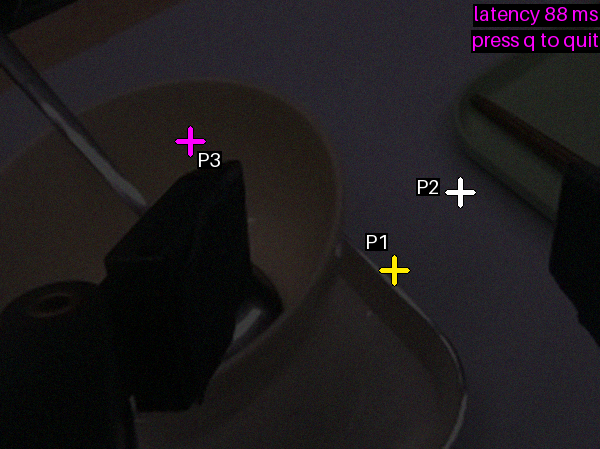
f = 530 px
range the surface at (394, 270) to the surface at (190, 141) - 9.6 cm
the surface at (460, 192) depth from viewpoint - 23.0 cm
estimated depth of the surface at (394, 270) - 21.3 cm
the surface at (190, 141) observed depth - 21.3 cm
